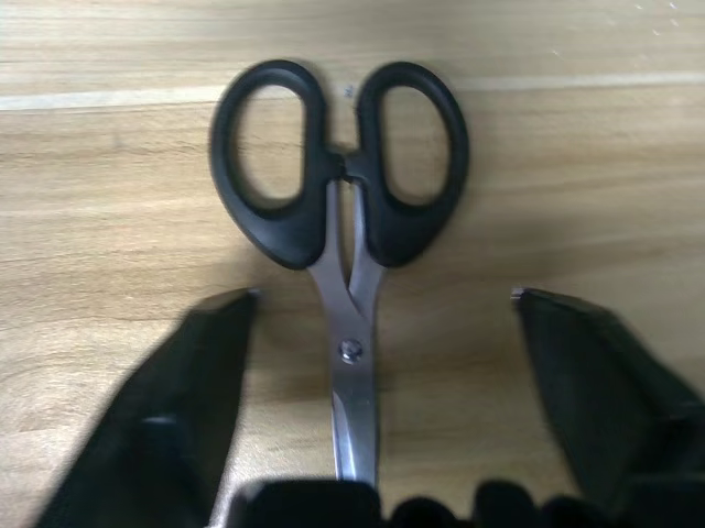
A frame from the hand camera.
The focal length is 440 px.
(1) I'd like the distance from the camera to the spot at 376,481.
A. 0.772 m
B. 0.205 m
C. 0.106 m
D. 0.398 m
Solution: C.
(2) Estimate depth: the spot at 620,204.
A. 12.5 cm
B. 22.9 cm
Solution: A.
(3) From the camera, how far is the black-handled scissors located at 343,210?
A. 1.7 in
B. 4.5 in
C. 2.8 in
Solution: B.
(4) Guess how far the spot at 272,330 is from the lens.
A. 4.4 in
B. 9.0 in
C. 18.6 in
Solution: A.
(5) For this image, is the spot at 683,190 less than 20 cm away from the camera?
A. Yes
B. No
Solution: A.
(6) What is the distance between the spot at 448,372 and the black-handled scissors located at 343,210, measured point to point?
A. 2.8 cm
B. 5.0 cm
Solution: B.
